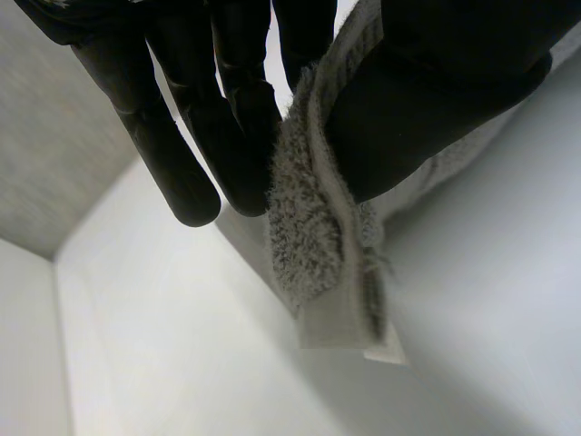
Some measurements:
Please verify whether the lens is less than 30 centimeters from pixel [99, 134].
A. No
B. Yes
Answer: A
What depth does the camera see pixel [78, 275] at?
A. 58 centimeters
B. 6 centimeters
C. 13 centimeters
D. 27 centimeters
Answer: A
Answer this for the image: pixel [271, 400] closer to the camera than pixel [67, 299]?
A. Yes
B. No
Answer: A
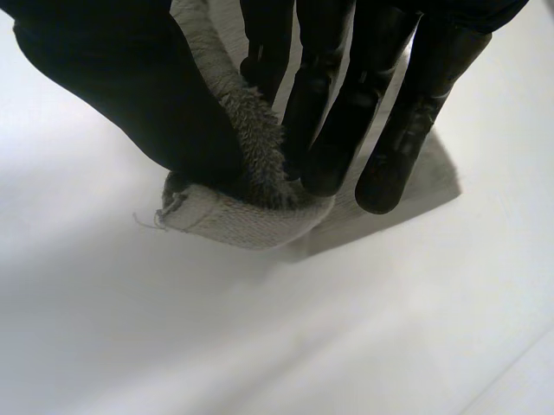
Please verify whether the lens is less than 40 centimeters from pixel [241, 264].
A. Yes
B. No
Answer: A
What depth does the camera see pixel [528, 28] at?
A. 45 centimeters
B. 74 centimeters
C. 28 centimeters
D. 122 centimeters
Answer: A
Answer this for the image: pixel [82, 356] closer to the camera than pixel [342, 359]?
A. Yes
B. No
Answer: A
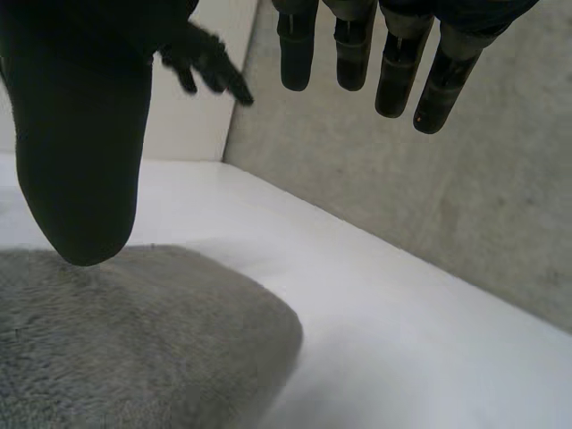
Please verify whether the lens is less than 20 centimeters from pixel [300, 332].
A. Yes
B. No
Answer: B
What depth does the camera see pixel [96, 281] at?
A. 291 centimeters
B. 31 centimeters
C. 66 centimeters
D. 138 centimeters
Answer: B
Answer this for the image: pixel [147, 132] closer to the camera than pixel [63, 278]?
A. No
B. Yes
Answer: A
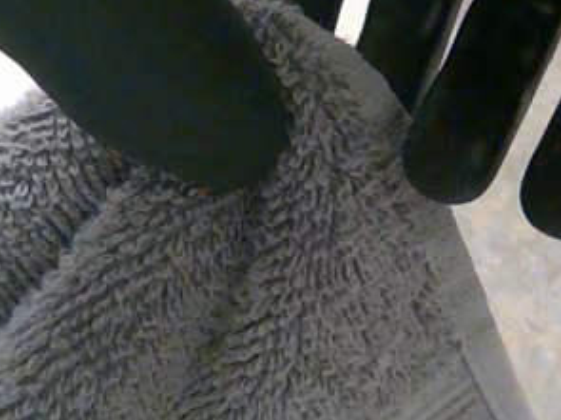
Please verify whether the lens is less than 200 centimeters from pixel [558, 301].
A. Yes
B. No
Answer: A
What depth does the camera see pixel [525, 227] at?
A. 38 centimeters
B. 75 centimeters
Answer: B
